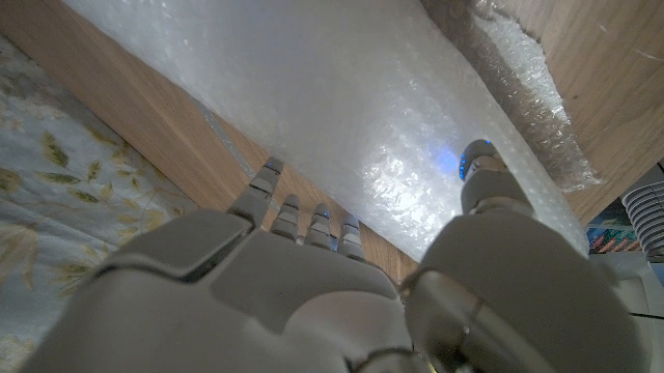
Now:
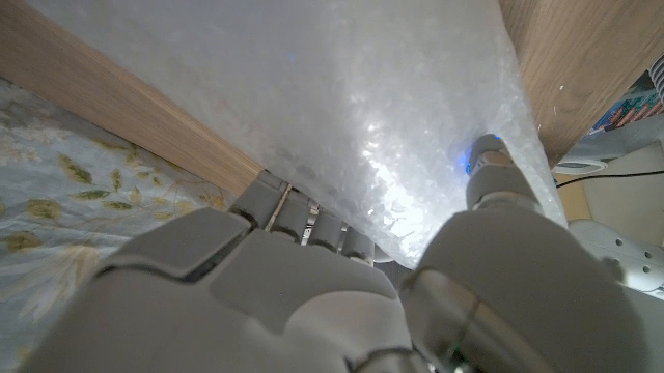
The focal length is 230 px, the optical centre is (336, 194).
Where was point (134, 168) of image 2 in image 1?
[117, 164]
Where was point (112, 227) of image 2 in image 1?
[67, 216]
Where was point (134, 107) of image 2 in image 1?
[136, 109]
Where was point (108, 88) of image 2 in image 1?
[117, 87]
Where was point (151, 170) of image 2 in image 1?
[134, 171]
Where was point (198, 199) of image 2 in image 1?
[172, 212]
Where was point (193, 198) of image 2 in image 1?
[166, 209]
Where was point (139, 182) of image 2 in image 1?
[116, 180]
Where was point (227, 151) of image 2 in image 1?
[214, 173]
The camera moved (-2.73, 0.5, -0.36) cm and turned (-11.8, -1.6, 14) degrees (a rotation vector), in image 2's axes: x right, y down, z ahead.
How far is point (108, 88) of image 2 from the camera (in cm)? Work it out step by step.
In image 1: (117, 87)
Lens distortion: small, but non-square pixels can throw off triangulation
Depth ≈ 31.6 cm
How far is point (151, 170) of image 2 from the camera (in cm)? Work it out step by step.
In image 1: (134, 171)
Lens distortion: small
Without the rotation = (134, 171) rotated by (11.8, 1.6, -14) degrees = (136, 173)
Disparity in x = 136 - 151 = -15 px
Pixels from centre = 136 - 336 = -200 px
Depth = (focal length · move right - pixels from centre · move ahead) / disparity = (230 · (-2.73) - (-200) · (-0.36)) / (-15) = (-627.9 - 72) / (-15) = -699.9 / (-15) = 46.7 cm
